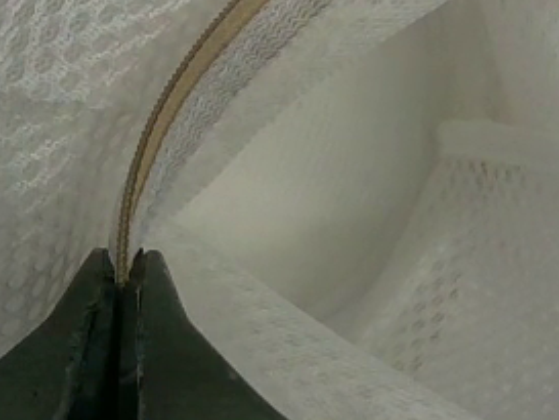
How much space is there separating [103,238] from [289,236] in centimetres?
9.0

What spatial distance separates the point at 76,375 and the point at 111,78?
0.06m

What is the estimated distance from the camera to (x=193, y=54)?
13.5 centimetres

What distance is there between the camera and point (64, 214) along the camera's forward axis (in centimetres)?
14.3

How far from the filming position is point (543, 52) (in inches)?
7.63

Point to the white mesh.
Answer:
(109, 1)

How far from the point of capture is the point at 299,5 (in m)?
0.13

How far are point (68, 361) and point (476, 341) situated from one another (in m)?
0.14

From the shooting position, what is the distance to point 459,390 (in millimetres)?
209

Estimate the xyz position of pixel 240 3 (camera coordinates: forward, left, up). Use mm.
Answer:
(133, 7, 35)

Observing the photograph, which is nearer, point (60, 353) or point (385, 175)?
point (60, 353)

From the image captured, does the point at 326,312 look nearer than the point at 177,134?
No

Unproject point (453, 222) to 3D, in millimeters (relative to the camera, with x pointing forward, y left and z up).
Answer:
(222, -46, -3)

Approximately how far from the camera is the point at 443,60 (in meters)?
0.22

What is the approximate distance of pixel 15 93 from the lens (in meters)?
0.14

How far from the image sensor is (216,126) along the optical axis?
14.2 cm

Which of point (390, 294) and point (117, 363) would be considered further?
point (390, 294)

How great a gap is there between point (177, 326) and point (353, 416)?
7.1cm
